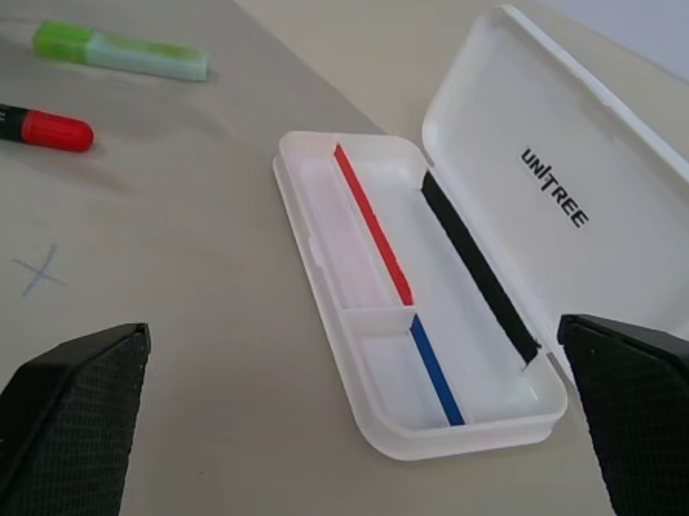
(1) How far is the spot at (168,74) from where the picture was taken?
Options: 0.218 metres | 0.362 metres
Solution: 0.362 metres
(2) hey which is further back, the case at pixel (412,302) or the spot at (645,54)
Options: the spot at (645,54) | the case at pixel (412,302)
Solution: the spot at (645,54)
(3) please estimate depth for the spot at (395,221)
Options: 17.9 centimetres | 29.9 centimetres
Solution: 29.9 centimetres
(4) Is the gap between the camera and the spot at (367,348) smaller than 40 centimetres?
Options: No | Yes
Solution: Yes
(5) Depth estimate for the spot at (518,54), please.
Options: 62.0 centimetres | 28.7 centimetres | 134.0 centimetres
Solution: 28.7 centimetres
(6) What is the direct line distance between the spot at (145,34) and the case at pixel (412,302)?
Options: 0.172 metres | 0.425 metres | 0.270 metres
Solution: 0.270 metres
